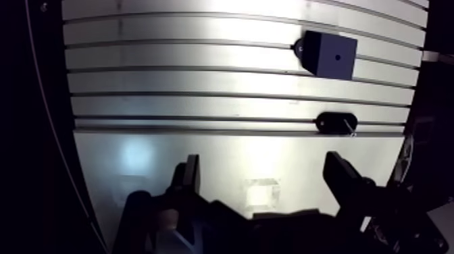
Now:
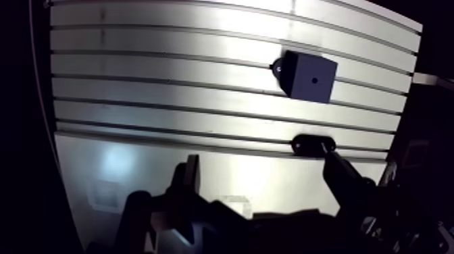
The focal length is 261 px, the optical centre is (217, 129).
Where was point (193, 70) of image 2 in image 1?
[214, 55]
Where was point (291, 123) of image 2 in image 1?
[314, 102]
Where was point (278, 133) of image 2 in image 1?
[302, 112]
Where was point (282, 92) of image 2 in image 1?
[304, 72]
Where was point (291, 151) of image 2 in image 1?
[316, 129]
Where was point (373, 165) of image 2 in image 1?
[392, 139]
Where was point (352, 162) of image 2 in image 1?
[373, 138]
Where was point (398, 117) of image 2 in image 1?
[413, 90]
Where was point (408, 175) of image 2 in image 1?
[418, 152]
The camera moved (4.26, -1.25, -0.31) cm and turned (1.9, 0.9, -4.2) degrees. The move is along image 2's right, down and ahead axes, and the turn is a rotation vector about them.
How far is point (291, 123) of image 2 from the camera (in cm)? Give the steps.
Match in image 1: (314, 102)
Lens distortion: too large to triangulate
Estimated depth ≈ 51.2 cm
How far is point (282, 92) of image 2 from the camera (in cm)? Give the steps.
Match in image 1: (304, 72)
Lens distortion: too large to triangulate
Estimated depth ≈ 48.9 cm
